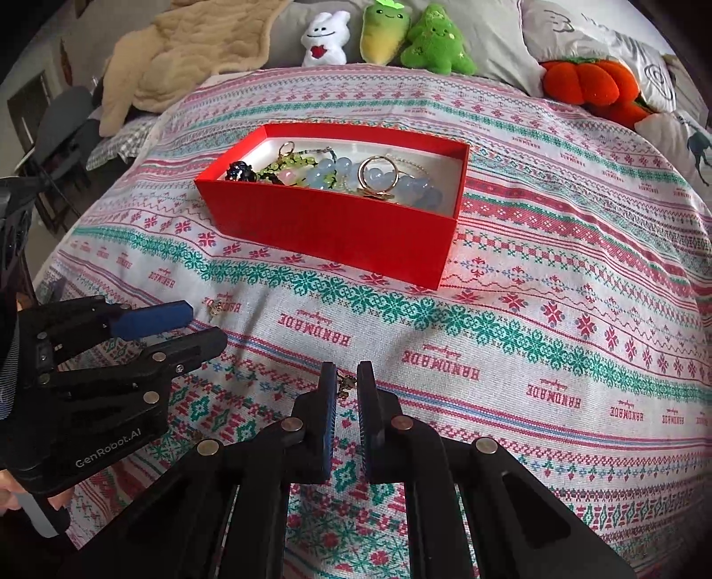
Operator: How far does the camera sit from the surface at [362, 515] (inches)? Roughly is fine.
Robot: 4 inches
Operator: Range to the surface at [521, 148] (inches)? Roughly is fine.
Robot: 10 inches
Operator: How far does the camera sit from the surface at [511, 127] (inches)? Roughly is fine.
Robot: 11 inches
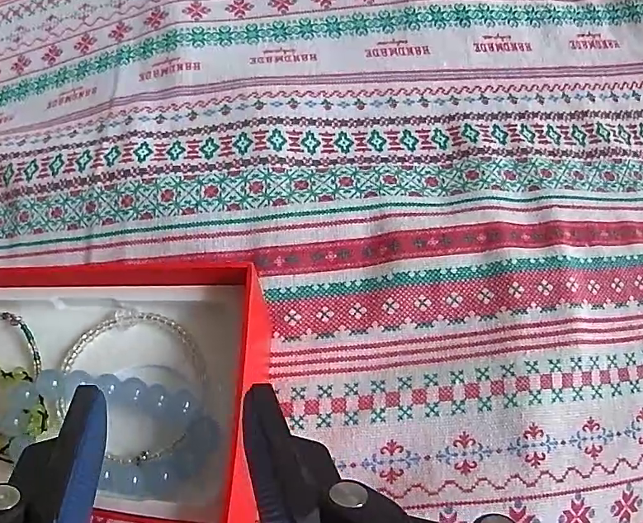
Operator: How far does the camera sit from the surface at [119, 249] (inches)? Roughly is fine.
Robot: 10 inches
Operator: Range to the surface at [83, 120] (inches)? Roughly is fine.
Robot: 11 inches
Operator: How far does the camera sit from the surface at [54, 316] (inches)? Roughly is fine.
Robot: 8 inches
